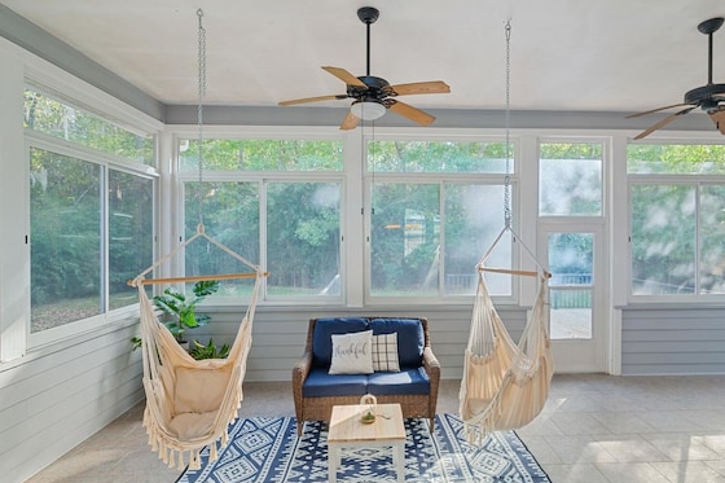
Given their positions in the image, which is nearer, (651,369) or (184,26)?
(184,26)

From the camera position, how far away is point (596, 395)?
12.4 feet

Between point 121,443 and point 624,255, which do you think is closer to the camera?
point 121,443

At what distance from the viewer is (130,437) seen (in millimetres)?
3130

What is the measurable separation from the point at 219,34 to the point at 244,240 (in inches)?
84.9

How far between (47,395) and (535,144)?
470 centimetres

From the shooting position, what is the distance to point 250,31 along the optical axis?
265cm

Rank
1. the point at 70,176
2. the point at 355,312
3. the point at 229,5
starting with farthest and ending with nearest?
1. the point at 355,312
2. the point at 70,176
3. the point at 229,5

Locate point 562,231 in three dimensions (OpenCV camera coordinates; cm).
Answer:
(222, -12, 437)

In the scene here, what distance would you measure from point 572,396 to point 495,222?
1.86m

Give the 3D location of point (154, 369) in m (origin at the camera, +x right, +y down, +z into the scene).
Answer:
(-1.19, 0.74, 2.39)

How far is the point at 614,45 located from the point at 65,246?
4181 mm

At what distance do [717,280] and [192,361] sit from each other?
17.7ft

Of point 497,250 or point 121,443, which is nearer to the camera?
point 121,443

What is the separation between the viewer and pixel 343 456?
8.99ft

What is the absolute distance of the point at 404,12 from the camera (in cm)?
234

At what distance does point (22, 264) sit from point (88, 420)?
4.30 ft

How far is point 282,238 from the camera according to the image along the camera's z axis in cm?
435

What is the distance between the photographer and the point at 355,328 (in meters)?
3.63

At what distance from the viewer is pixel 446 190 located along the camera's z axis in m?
4.33

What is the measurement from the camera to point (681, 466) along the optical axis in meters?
2.59

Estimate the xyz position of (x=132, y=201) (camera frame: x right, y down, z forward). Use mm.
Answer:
(-2121, -377, 3798)

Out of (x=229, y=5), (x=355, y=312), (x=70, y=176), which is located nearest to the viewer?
(x=229, y=5)
